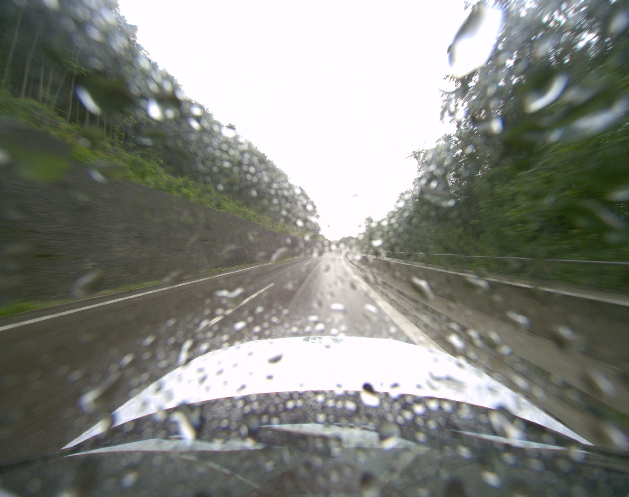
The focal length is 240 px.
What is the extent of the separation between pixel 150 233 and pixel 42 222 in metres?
4.61

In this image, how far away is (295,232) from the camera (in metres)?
72.0

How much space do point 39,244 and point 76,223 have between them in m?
1.51

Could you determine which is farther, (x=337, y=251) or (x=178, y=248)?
(x=337, y=251)

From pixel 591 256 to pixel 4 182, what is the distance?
633 inches

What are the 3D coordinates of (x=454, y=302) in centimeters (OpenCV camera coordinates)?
(316, 129, 549)

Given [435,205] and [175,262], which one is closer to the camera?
[175,262]

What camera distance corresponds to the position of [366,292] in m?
8.24

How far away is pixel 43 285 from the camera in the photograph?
6249 millimetres

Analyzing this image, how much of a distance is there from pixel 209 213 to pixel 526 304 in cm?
1989

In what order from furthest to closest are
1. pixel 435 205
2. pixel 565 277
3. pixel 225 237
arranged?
pixel 435 205 → pixel 225 237 → pixel 565 277

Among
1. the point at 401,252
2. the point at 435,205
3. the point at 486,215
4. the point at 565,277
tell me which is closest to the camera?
the point at 565,277

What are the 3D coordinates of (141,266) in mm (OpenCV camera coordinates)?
(-7835, 823, 10392)

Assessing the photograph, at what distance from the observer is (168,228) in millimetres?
13295

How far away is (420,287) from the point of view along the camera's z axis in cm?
772

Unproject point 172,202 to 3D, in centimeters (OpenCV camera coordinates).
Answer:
(-915, -274, 1476)

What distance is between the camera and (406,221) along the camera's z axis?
2539cm

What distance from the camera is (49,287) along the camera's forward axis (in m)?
6.71

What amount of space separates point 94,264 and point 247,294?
561 centimetres

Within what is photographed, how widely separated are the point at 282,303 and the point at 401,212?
21.3 meters

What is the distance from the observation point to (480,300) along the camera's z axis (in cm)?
473

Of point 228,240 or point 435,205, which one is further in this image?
point 435,205

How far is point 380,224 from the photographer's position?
5006 cm
